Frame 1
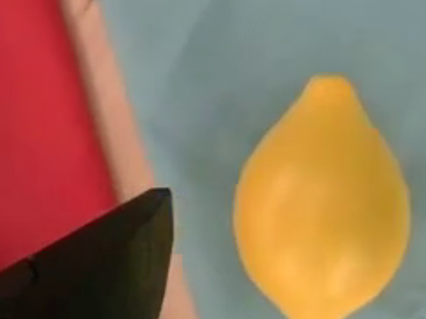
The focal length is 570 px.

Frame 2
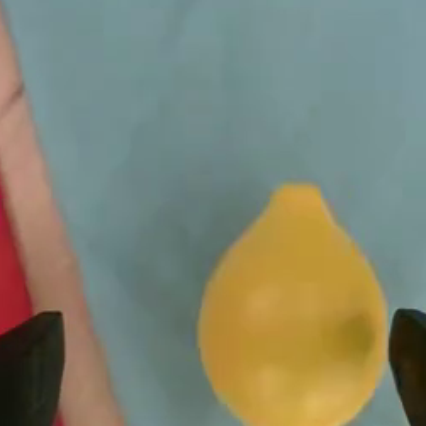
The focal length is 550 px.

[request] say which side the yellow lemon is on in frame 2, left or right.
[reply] Right.
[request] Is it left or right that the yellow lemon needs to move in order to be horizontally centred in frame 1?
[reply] Left.
